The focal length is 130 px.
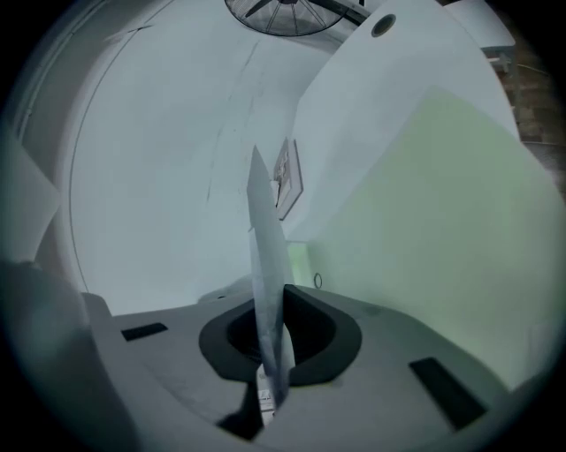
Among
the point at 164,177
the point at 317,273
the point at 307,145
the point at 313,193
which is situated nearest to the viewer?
the point at 317,273

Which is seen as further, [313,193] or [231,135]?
[231,135]

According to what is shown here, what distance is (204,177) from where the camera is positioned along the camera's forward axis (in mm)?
528

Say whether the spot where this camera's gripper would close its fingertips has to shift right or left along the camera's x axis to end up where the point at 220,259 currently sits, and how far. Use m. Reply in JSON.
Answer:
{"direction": "left", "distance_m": 0.311}

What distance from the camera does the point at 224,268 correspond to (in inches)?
24.85

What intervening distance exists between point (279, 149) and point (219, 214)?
41.2 centimetres

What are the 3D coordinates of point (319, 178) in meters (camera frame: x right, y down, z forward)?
(0.076, -0.097, 0.277)

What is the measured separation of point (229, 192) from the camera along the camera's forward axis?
0.57 m

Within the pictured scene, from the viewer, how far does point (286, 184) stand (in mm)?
397

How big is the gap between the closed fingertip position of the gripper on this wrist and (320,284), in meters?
0.15

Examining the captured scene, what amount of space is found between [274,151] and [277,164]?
99mm

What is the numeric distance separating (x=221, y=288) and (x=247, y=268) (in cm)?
18.8

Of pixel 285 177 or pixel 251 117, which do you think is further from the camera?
pixel 251 117

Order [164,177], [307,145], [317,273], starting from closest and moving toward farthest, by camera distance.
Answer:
[317,273] < [307,145] < [164,177]

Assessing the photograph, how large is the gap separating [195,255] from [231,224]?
243 millimetres

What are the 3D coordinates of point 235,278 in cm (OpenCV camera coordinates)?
(-26.0, 29.4, 65.8)

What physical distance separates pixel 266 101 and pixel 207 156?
394mm

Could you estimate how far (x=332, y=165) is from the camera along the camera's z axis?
9.17 inches

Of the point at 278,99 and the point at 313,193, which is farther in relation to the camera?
the point at 278,99

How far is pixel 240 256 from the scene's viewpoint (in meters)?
0.64

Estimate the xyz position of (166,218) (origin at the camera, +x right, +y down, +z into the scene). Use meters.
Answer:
(-0.555, -0.023, 0.509)

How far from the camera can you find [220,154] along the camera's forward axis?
20.62 inches

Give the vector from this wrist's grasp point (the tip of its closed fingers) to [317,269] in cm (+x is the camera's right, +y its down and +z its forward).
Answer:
(6.9, 3.6, 13.8)

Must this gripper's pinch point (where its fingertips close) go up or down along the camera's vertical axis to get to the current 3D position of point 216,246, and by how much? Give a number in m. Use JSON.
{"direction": "down", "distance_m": 0.060}

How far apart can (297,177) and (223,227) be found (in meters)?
0.42

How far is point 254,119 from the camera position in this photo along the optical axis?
0.52 m

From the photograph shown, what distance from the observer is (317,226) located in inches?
10.42
